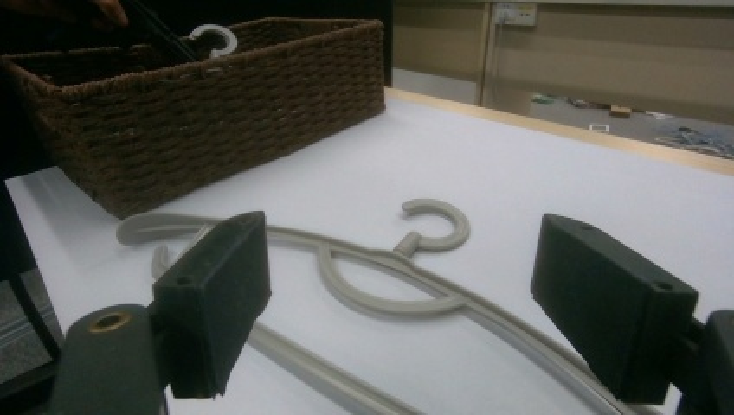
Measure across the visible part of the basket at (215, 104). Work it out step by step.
True size ≈ 41.5 cm
Edge pixels: (42, 138), (383, 91)
Size in pixels = sqrt((383 - 42)^2 + (138 - 91)^2) = 344 px
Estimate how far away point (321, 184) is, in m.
0.393
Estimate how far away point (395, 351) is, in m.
0.224
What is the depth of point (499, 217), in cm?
32.8
